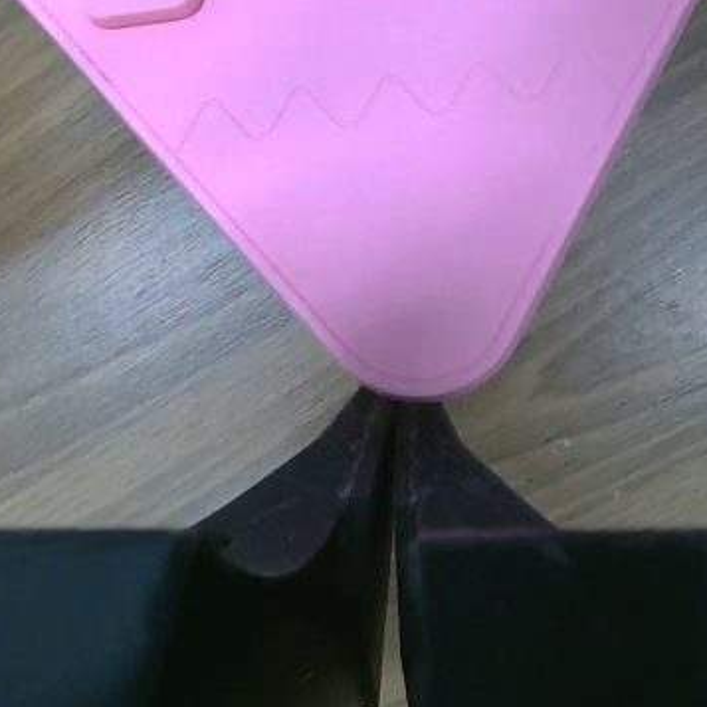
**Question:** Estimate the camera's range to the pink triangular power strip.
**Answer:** About 3.9 in

